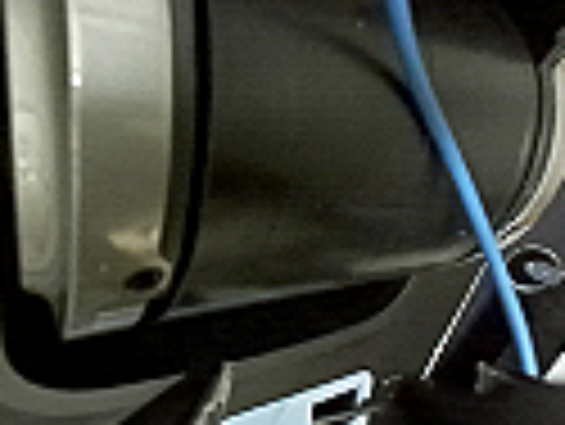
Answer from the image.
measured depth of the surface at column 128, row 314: 9.4 centimeters
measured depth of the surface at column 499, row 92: 11.8 centimeters
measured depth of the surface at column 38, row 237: 7.8 centimeters
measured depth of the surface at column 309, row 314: 21.1 centimeters
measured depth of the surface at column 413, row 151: 10.5 centimeters
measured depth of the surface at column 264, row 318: 20.2 centimeters
